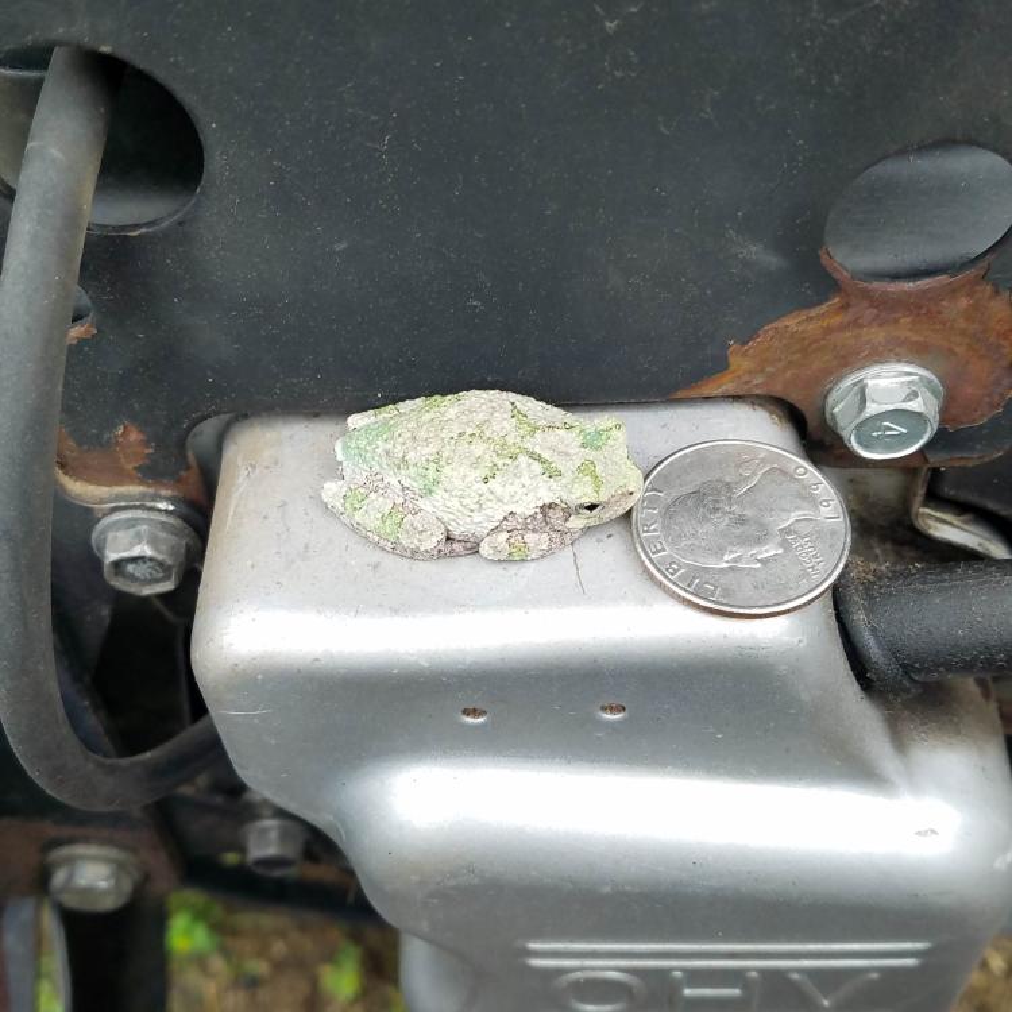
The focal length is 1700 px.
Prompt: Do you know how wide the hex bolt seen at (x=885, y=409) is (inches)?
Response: 0.6 inches

